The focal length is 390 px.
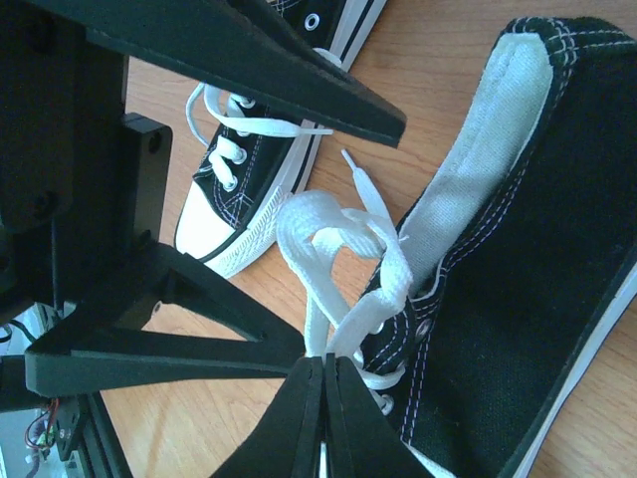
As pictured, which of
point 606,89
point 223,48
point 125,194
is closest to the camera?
point 223,48

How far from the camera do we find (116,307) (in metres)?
0.122

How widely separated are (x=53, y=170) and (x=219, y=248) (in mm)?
145

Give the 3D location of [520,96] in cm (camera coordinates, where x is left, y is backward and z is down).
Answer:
(-5.5, -10.5, -3.9)

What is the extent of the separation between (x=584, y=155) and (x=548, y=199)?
1.5 cm

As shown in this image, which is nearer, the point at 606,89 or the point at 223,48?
the point at 223,48

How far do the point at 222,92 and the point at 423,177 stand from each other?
0.428 feet

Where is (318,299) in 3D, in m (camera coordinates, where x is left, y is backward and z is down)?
(0.000, -0.108, 0.017)

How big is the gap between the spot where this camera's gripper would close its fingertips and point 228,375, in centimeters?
3.7

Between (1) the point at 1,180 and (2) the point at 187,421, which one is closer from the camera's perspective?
(1) the point at 1,180

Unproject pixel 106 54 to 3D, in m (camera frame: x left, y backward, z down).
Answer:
(0.056, -0.101, -0.048)

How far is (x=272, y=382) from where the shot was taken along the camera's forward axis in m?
0.232

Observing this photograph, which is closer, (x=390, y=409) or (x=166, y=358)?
(x=166, y=358)

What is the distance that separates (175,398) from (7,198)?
255mm

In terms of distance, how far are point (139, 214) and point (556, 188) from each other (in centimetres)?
13.7

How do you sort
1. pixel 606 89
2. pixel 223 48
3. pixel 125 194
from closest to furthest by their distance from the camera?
pixel 223 48 < pixel 606 89 < pixel 125 194

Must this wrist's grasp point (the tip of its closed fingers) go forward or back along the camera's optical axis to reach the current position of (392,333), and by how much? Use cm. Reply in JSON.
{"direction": "forward", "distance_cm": 2.0}

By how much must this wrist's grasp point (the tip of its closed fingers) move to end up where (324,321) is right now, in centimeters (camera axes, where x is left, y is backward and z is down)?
(-0.1, -1.6, -1.0)

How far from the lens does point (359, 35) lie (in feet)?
0.723

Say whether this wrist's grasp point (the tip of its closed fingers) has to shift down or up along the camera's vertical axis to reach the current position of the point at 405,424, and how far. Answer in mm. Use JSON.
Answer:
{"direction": "down", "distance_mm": 32}

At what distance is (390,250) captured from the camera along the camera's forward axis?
0.104 metres

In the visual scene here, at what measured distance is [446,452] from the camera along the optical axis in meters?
0.129

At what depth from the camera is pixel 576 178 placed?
113 mm

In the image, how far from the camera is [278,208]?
0.758ft

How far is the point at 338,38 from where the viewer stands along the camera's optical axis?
8.40 inches

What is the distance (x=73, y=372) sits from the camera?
0.108 metres

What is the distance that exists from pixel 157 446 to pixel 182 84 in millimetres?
329
